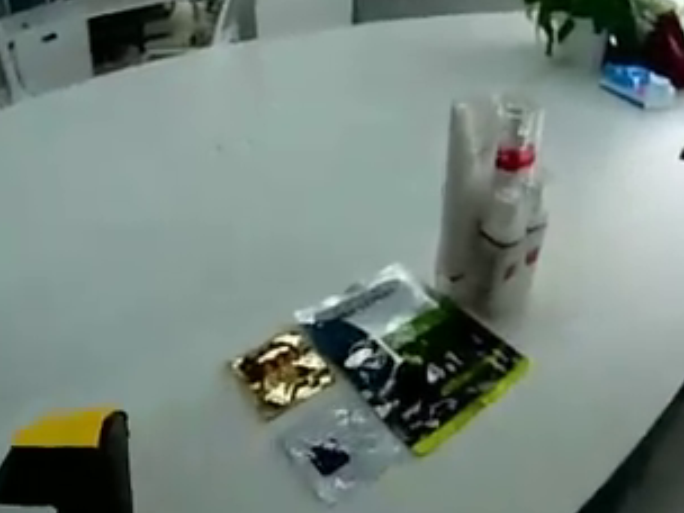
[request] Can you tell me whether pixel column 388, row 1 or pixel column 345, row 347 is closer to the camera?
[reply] pixel column 345, row 347
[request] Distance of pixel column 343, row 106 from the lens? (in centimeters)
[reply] 76.6 centimeters
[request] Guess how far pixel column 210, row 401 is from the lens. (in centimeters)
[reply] 33.5 centimeters
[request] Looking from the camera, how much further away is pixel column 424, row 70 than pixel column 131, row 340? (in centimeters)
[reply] 54.1 centimeters
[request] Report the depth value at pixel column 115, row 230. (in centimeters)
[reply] 50.4 centimeters
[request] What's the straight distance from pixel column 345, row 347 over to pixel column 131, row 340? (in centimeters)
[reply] 18.4 centimeters
